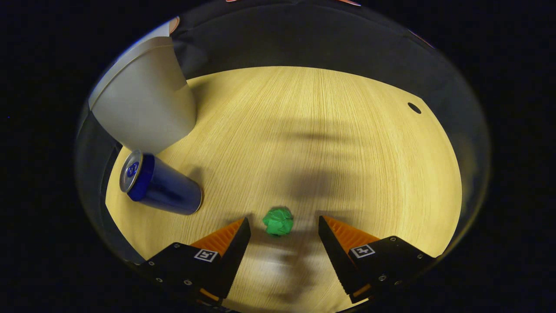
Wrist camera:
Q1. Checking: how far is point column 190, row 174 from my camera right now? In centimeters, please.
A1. Point column 190, row 174 sits about 20.2 cm away.

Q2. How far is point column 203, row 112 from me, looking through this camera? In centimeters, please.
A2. 27.8 cm.

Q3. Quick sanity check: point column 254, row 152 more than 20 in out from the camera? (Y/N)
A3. N.

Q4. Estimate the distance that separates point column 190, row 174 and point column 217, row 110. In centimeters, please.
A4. It's about 16.9 cm.

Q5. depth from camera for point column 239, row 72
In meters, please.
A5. 0.370 m from the camera.

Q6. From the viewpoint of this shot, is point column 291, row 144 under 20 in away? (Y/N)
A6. Y.

